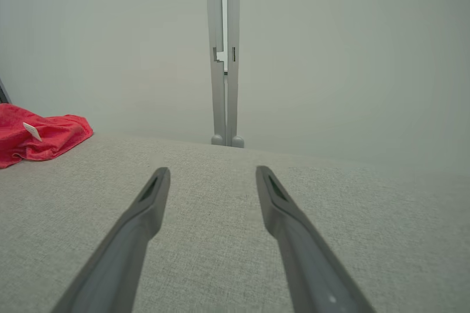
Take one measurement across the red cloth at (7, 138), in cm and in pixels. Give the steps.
Physical size ≈ 10.6 cm
Edge pixels: (1, 103), (13, 164)
Size in pixels = √((13 − 1)² + (164 − 103)²) = 62 px
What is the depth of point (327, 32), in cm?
47.7
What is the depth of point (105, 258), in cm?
6.1
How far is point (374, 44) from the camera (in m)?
0.46
